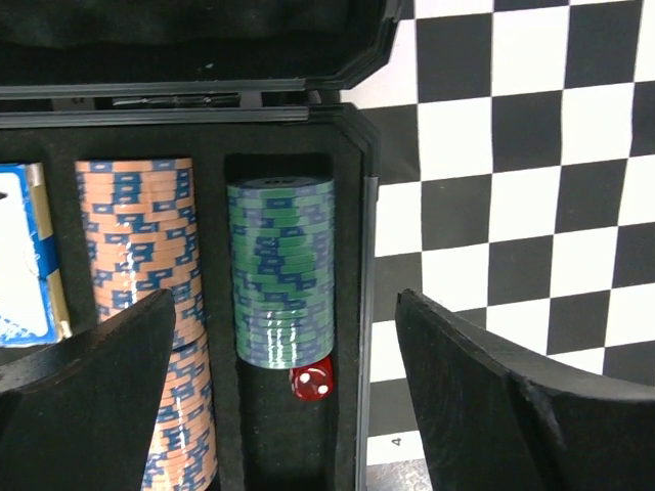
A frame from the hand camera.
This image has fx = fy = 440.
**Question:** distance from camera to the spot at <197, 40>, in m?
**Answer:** around 0.148 m

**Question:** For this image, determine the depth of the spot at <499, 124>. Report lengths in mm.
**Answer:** around 226 mm

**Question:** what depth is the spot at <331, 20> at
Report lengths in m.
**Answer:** around 0.150 m

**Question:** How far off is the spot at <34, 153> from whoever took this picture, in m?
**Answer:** around 0.144 m

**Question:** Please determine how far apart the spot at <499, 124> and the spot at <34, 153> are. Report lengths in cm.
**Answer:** around 20.5 cm

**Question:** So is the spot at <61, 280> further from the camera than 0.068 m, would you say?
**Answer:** yes

